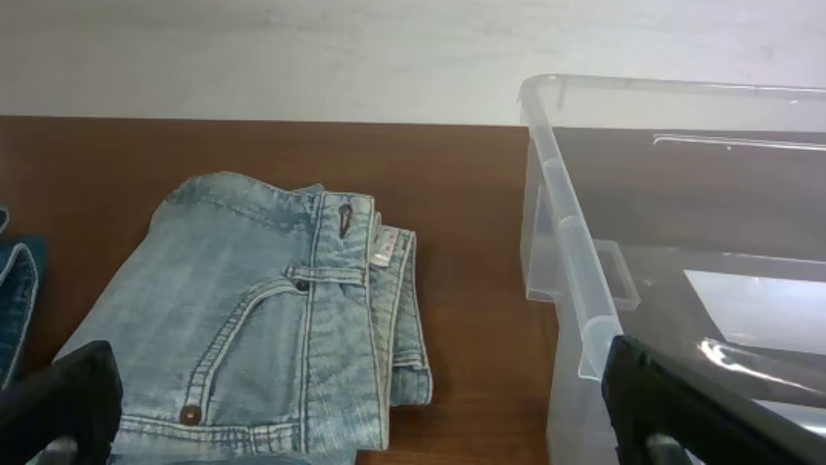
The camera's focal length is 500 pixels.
(1) How far are you from the light blue jeans seen at (260,328)? Measure from the fingertips. Roughly is fine.
Solution: Close to 0.21 m.
(2) Is the container seen at (691,217) on the left or right of the gripper as seen in the photo?
Solution: Confirmed: right.
(3) Ignoring left-right and up-down, how far ahead of the fingers along the gripper's axis is the container seen at (691,217)? Roughly is fine.
Solution: 0.26 m forward.
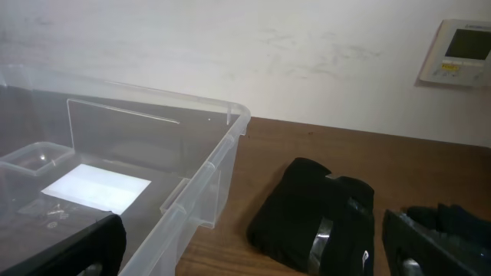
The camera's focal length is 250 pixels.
(4) How far are you from the black garment seen at (311,198)? Measure from the fingertips. Roughly is fine.
Solution: Close to 0.23 m.
(5) Is the container seen at (128,141) on the left or right of the gripper as seen in the photo?
Solution: Confirmed: left.
(6) Ignoring left-right and up-down, how far ahead of the fingers along the gripper's axis is the container seen at (128,141)? Roughly is fine.
Solution: 0.29 m forward.
